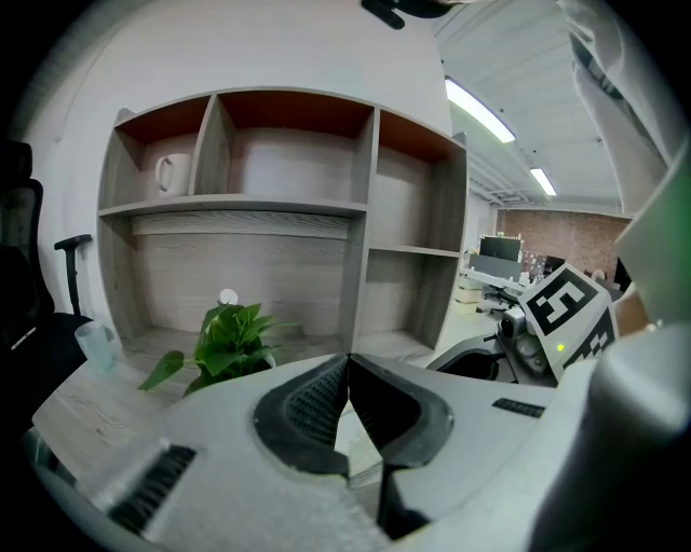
Query: Estimate the camera's range to the point at (261, 267).
Options: 15 inches | 30 inches | 3 inches | 7 inches
Result: 15 inches
Query: The point at (213, 206) is less than 20 inches from camera, true?
Options: Yes | No
Result: Yes
Query: Estimate the distance that separates the point at (298, 354) and the point at (261, 267).
Options: 6 inches | 9 inches
Result: 9 inches
